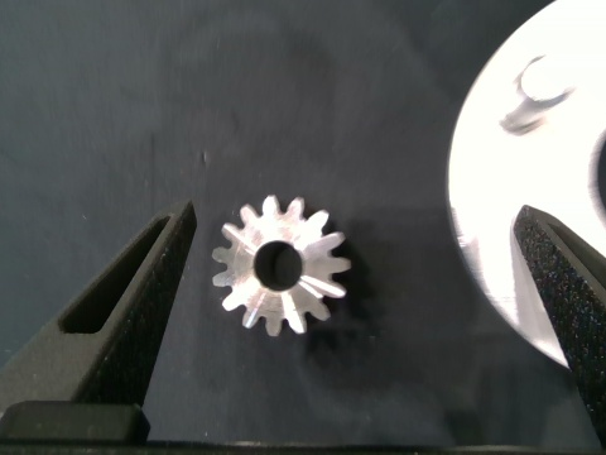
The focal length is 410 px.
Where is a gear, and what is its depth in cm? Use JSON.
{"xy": [278, 239], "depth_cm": 12.3}
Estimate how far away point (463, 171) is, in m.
0.14
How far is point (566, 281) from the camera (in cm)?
9.7
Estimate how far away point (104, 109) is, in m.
0.16
